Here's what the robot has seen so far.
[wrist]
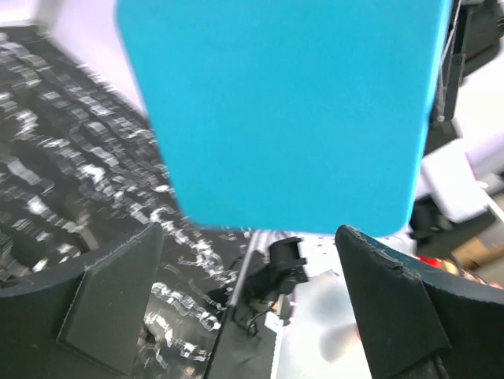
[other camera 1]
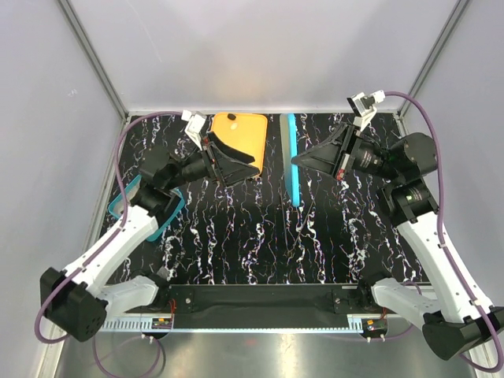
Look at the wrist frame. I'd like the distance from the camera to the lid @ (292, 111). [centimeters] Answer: 19.1 cm
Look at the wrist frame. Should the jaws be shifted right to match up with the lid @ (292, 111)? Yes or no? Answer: Yes
